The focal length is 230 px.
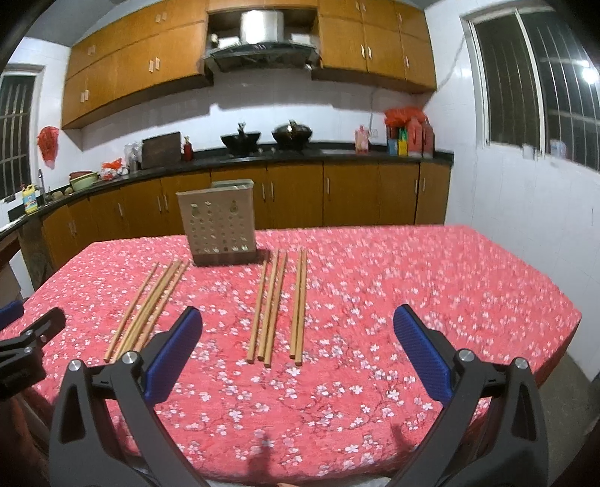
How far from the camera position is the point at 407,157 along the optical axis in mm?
1568

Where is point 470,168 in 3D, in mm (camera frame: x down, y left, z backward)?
(-612, -1377, -1397)

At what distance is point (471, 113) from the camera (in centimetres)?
121.8

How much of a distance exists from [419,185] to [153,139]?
236.0cm

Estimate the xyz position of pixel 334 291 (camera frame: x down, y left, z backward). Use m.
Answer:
(0.071, -0.053, -0.340)

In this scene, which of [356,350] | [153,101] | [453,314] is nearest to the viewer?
[356,350]

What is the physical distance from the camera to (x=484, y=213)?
133.3cm

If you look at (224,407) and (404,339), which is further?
(224,407)

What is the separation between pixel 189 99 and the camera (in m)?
1.609

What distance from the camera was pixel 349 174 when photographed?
5.068 ft

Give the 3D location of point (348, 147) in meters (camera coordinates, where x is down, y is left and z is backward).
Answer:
(-0.905, -0.458, -1.992)

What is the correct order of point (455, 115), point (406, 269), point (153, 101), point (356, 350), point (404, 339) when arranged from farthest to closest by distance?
point (153, 101) → point (455, 115) → point (406, 269) → point (356, 350) → point (404, 339)

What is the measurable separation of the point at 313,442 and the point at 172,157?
2.192 metres

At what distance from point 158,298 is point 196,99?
2.041m

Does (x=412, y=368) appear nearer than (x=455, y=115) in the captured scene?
Yes

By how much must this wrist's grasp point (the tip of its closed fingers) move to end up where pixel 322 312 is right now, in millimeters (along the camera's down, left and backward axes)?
(54, -30, -166)

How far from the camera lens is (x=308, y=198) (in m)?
1.574

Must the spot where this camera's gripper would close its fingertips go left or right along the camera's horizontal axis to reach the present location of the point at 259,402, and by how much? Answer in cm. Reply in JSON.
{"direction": "left", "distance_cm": 3.8}

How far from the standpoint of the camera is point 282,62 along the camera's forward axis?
149.3 cm

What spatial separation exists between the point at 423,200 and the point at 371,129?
85.1 cm

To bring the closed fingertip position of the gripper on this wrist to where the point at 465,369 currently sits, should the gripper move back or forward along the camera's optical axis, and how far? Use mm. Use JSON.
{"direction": "back", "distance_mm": 74}

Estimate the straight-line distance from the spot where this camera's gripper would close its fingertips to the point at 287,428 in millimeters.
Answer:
125

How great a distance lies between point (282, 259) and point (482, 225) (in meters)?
1.727

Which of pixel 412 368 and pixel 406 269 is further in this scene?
pixel 406 269

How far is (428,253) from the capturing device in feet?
1.479

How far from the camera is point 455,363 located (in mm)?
62

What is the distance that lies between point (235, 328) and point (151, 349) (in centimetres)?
21.0
